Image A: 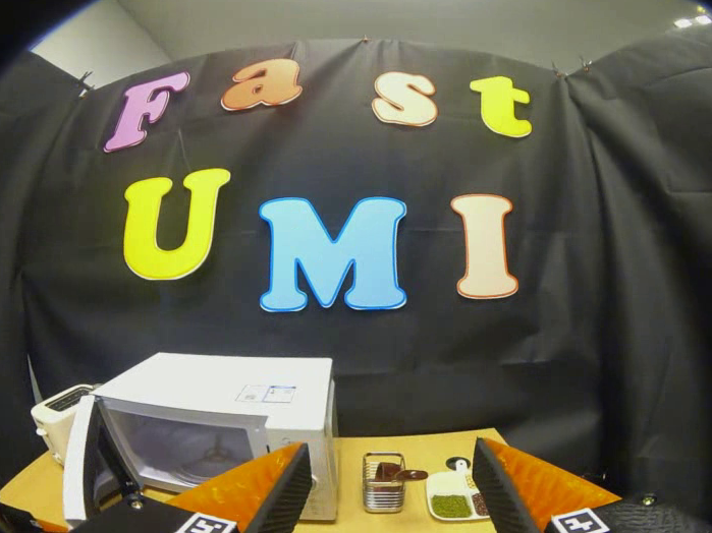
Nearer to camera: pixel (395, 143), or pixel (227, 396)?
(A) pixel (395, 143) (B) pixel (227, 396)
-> B
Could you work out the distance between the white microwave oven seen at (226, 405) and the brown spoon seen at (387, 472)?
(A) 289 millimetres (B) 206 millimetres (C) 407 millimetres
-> A
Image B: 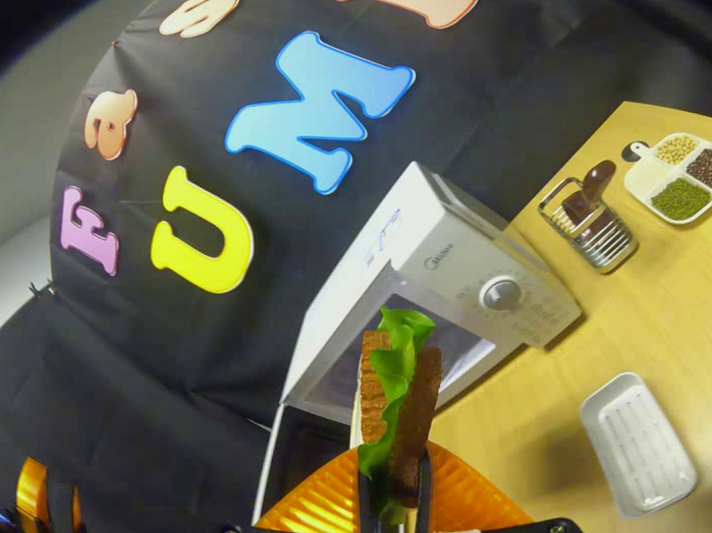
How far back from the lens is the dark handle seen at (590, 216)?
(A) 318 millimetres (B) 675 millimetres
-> A
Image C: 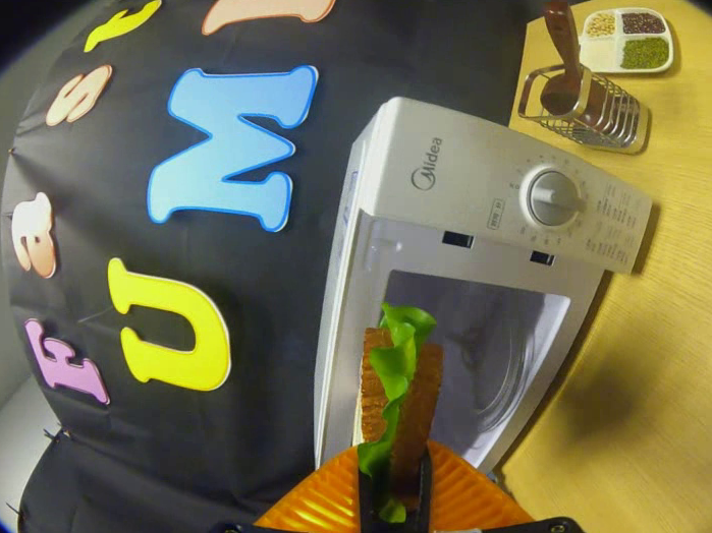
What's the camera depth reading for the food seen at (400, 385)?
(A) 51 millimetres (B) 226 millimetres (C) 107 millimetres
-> C
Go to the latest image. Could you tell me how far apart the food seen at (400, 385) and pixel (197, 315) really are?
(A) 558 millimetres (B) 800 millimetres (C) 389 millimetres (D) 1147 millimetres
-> A
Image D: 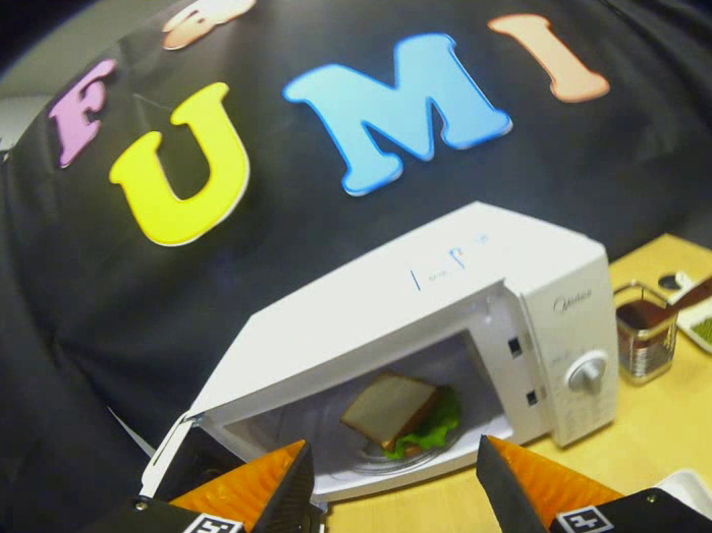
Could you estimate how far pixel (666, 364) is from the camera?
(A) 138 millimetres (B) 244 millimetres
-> B
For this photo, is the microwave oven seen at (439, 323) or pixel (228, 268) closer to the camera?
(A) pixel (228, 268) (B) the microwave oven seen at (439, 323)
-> B
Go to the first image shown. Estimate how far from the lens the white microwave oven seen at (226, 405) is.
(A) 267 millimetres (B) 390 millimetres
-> B
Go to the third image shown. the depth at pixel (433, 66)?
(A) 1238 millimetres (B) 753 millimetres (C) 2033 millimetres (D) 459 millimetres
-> D
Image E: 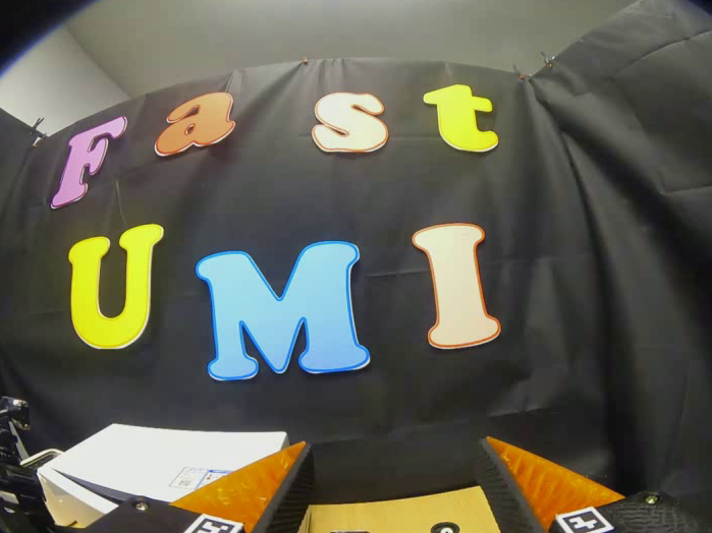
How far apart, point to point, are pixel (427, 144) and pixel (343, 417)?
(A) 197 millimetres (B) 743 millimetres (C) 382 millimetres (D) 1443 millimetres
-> B
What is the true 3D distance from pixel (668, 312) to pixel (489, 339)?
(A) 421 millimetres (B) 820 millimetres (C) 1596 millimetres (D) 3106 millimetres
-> A
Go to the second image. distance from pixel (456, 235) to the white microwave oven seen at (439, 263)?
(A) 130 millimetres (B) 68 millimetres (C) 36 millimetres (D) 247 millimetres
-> C
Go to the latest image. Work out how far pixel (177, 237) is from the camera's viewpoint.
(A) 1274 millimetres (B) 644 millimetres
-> B
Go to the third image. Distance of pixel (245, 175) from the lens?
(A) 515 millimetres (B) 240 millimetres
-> A
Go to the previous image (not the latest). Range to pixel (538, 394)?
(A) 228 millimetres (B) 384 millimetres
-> A
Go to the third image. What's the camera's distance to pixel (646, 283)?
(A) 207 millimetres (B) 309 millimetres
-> A
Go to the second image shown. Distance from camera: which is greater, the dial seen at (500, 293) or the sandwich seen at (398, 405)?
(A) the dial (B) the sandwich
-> A
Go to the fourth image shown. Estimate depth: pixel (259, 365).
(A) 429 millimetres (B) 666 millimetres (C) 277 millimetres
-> C
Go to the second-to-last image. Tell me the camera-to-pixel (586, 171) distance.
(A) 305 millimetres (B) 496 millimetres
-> B
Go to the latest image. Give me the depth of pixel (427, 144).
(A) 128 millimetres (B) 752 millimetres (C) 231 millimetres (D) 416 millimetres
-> B
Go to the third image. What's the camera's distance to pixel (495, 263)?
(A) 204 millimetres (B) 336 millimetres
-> A
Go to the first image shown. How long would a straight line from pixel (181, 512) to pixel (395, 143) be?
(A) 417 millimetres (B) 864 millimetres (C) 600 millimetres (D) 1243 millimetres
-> B
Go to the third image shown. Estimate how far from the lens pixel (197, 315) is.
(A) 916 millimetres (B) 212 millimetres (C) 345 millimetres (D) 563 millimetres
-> D
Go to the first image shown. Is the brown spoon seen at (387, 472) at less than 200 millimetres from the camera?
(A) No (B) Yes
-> A
